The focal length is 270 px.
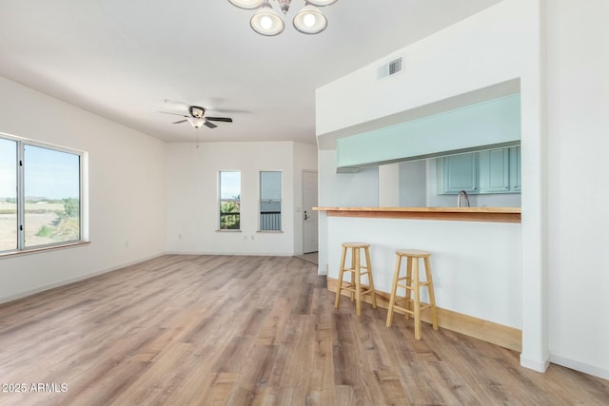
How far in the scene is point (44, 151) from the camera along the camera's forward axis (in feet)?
13.5

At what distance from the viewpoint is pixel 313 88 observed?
379 centimetres

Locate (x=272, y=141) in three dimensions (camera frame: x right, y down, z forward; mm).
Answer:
(-794, -1540, 6812)

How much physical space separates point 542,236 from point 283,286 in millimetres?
3102

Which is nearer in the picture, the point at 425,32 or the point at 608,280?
the point at 608,280

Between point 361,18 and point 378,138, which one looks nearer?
point 361,18

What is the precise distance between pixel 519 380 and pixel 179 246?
22.5ft

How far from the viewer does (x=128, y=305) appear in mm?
3305

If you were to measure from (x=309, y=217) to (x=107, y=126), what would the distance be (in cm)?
467

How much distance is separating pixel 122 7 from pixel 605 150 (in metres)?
3.69

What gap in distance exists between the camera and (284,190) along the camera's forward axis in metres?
6.79

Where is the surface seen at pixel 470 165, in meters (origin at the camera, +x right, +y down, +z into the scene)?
(2.17, -0.48, 3.57)

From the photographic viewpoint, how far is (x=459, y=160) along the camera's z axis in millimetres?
3645

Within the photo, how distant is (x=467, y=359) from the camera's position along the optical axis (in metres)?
2.07

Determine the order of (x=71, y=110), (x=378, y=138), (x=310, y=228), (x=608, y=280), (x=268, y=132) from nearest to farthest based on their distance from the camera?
(x=608, y=280)
(x=378, y=138)
(x=71, y=110)
(x=268, y=132)
(x=310, y=228)

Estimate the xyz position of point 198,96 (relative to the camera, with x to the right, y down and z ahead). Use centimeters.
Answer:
(-156, -156, 402)

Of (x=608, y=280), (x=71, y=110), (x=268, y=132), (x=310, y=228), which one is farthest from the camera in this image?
(x=310, y=228)

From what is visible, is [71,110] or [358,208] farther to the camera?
[71,110]

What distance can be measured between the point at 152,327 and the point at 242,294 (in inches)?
47.4

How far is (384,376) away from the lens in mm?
1894

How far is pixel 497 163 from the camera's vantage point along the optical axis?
133 inches

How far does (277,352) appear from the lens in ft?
7.30

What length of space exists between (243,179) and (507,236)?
566cm
